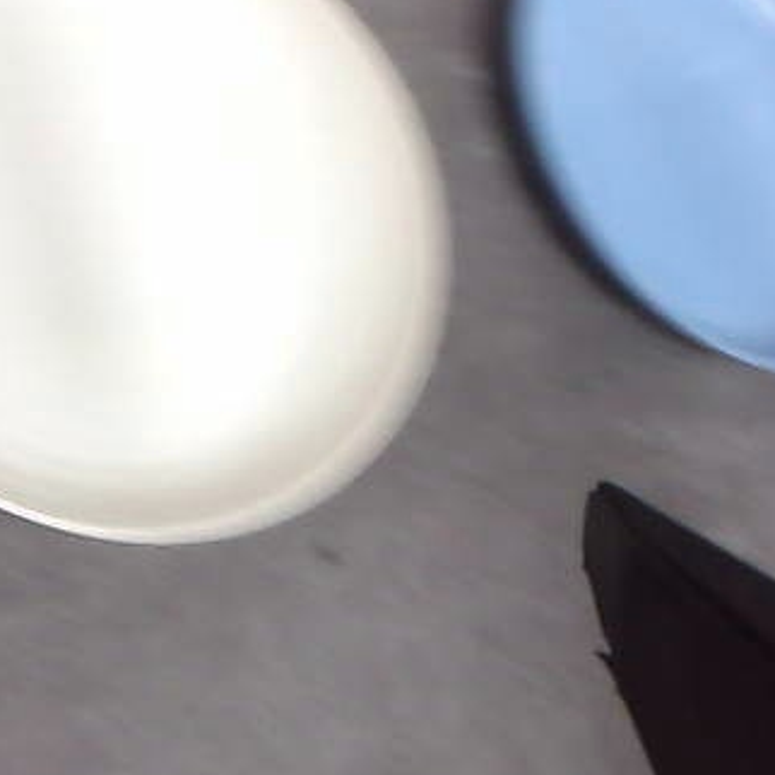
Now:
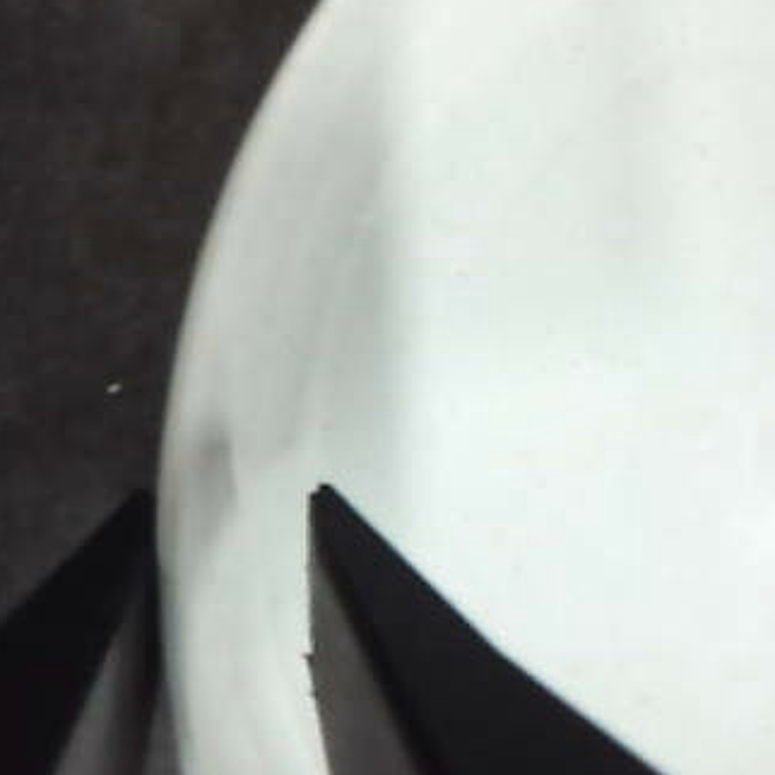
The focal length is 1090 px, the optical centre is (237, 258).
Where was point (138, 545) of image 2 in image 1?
on the gripper
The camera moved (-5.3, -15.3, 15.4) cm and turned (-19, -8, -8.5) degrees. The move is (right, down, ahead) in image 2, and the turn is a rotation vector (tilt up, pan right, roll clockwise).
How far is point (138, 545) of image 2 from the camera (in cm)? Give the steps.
Match in image 1: it moves with the camera, so can't triangulate
Depth by eye ≈ 10.6 cm
